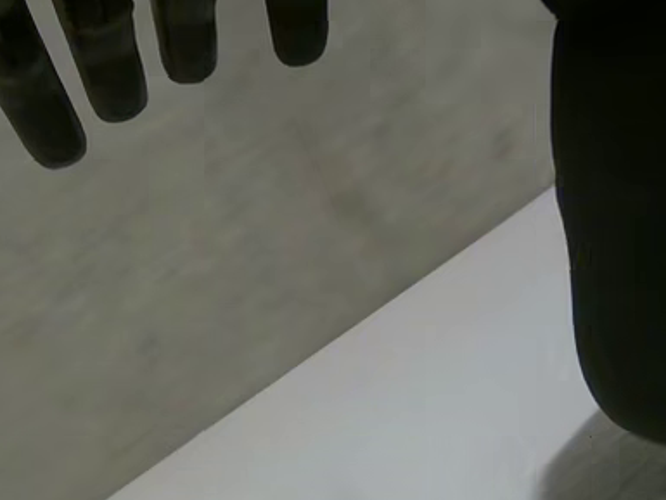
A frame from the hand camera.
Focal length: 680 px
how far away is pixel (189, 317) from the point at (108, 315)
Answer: 74 millimetres.
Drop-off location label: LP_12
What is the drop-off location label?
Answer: The drop-off location label is LP_12.
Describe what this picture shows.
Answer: Dark gripper fingers reach in from the top and right edges over a mottled grey surface that meets a plain white area along a diagonal edge.
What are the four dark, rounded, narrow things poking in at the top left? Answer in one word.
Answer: Fingers
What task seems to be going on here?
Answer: Unclear; nothing is being held.
